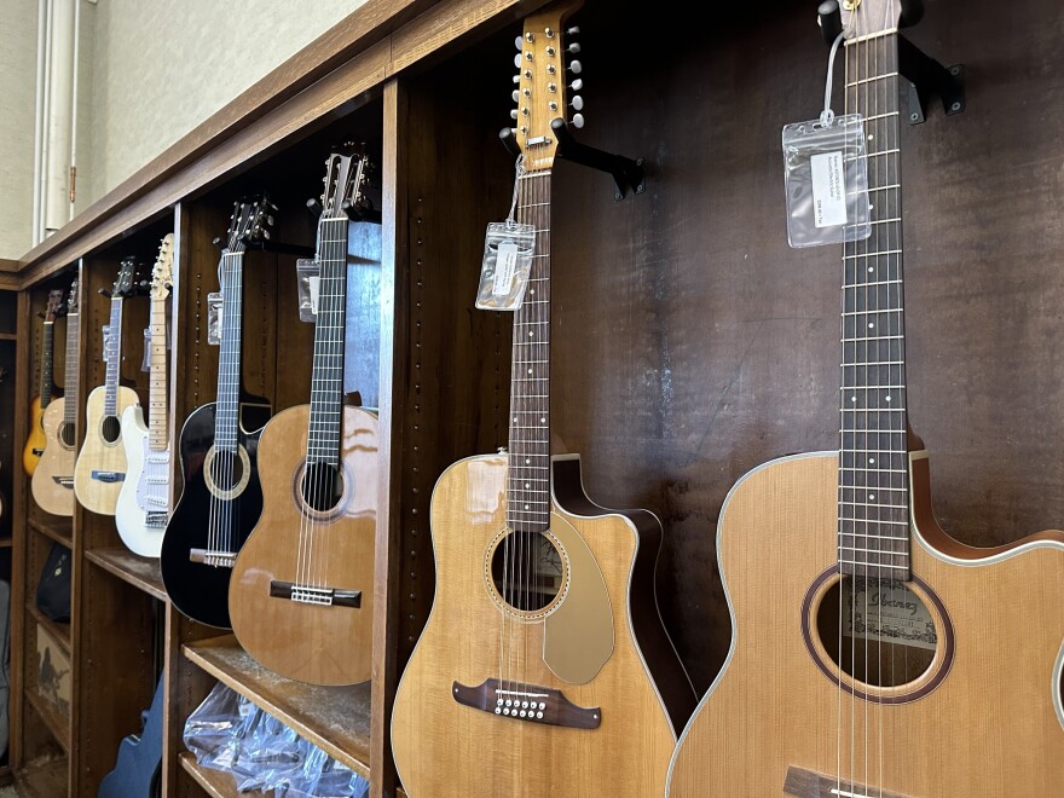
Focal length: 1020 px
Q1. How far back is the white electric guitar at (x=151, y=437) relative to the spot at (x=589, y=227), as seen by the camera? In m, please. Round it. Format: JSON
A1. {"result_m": 0.8}

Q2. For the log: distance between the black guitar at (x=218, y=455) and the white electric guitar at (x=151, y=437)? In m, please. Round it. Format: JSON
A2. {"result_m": 0.5}

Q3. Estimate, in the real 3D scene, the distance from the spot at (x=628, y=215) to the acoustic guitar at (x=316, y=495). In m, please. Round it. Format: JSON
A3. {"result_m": 0.8}

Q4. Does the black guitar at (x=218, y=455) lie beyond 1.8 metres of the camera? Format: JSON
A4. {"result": true}

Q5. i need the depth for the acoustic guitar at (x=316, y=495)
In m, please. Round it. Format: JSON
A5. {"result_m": 1.9}

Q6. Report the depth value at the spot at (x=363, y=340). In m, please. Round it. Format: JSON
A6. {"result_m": 2.3}

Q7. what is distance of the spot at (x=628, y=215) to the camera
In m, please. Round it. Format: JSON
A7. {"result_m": 1.8}

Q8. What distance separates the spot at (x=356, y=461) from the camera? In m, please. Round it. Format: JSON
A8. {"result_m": 1.9}

